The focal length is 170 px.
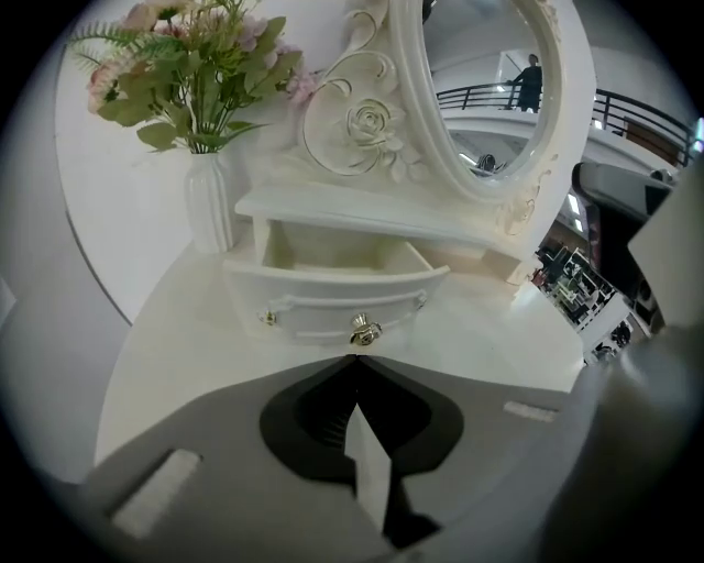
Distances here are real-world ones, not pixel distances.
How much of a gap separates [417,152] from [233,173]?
0.911 feet

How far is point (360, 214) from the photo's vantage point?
0.14m

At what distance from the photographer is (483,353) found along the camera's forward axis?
0.540 feet

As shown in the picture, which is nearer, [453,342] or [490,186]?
[453,342]

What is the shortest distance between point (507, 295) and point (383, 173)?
1.242ft

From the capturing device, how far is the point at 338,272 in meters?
0.20

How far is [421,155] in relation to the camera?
22.0 cm

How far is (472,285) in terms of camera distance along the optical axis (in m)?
0.29

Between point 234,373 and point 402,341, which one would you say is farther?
point 402,341

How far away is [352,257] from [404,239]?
0.07 metres

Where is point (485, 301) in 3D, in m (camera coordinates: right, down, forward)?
(0.239, 0.043, 0.256)

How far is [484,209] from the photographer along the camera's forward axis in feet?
1.05

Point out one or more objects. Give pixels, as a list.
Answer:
- knob (364,329)

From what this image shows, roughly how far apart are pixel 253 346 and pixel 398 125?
1.039 ft

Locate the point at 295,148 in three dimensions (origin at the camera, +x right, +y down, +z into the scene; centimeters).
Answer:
(-7.8, -17.1, 18.0)

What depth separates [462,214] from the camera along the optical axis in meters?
0.32

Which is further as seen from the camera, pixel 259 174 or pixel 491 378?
pixel 259 174

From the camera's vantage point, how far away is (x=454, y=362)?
0.15 meters
